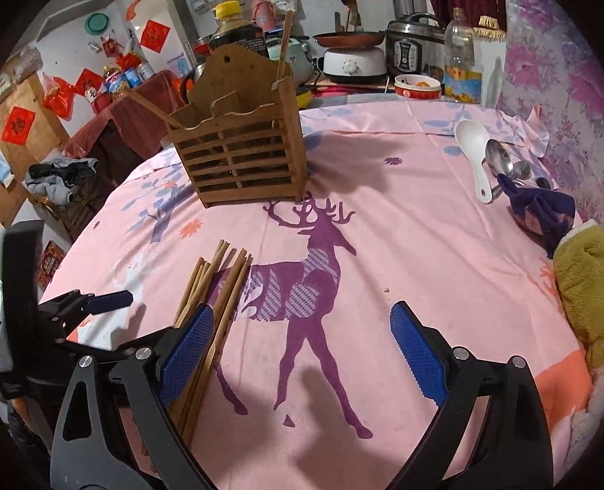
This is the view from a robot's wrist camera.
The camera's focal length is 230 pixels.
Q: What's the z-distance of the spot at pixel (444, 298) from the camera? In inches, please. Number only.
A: 5.9
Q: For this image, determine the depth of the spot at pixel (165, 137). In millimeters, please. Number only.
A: 1615
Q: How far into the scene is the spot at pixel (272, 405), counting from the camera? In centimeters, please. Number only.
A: 12.9
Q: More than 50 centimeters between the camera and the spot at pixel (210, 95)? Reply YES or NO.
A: NO
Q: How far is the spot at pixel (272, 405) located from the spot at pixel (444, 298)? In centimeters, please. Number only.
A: 14.8
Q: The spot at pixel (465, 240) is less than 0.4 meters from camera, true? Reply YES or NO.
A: YES
